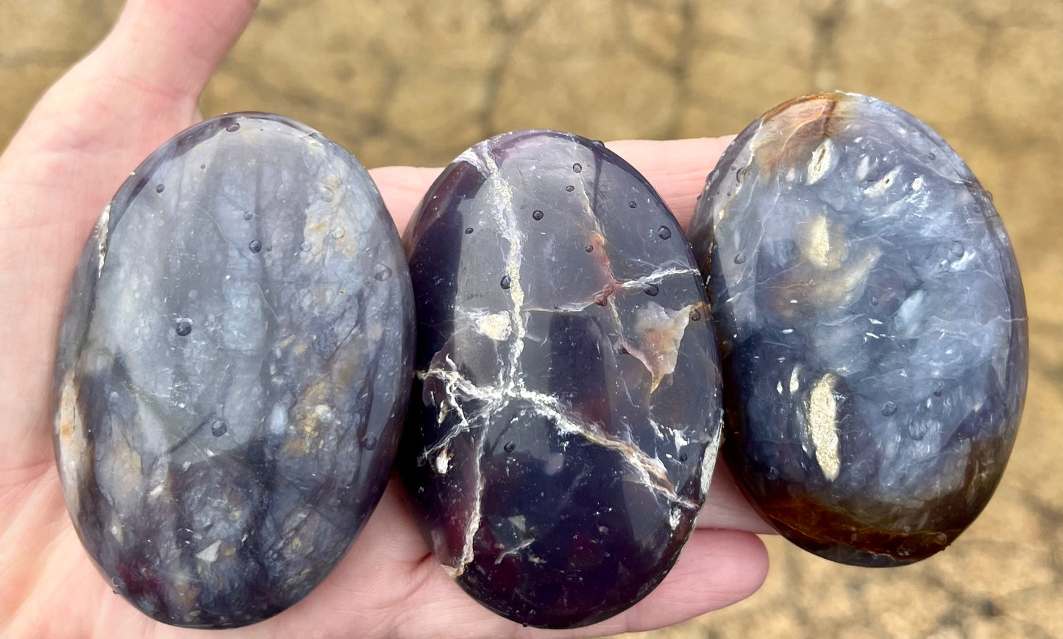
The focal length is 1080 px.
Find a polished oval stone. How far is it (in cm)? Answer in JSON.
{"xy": [234, 369], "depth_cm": 14.9}
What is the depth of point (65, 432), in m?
0.155
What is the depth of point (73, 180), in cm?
17.9
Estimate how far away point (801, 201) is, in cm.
16.9
